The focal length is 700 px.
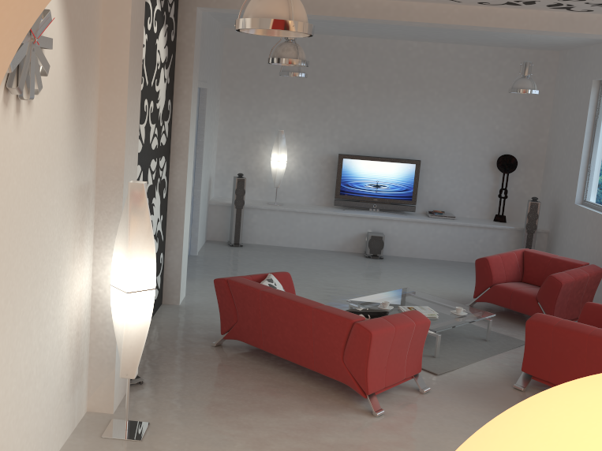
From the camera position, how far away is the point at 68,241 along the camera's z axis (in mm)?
4369

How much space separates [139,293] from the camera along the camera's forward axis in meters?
4.66

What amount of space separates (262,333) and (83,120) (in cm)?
267

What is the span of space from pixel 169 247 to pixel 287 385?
99.6 inches

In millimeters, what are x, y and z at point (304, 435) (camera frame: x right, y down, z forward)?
(26, 1525, 5133)

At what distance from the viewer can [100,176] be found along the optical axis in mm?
4849

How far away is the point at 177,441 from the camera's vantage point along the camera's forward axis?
4853 millimetres

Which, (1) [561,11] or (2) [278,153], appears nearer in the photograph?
(1) [561,11]

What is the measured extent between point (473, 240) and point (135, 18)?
8006 mm

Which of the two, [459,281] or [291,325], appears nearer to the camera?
[291,325]

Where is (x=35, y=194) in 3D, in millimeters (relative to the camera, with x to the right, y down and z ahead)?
(-1448, -169, 3733)

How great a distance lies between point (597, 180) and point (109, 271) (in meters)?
7.62

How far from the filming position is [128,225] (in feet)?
15.0

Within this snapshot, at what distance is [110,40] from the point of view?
4.68 meters

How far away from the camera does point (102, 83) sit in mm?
4738

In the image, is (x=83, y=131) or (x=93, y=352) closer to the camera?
(x=83, y=131)

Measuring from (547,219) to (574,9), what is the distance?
16.8 feet

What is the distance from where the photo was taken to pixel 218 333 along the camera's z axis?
7121mm

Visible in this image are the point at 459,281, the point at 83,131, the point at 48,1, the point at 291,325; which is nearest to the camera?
the point at 48,1

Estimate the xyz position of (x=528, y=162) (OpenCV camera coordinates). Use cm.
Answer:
(379, -105, 1191)

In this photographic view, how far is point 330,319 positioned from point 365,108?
6747mm

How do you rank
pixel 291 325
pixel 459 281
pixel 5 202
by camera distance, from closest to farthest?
pixel 5 202, pixel 291 325, pixel 459 281

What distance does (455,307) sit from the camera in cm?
753
